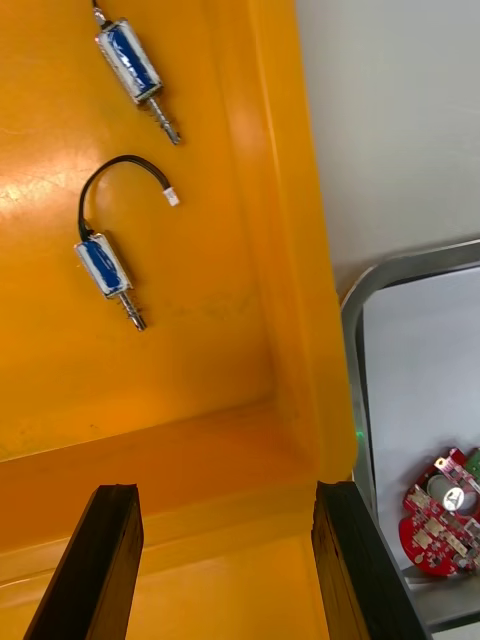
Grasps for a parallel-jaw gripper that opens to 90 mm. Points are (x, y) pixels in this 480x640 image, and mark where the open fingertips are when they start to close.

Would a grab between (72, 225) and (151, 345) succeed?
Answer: No

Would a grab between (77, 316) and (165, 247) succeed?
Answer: Yes

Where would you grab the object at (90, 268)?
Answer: [[87, 300], [151, 267]]

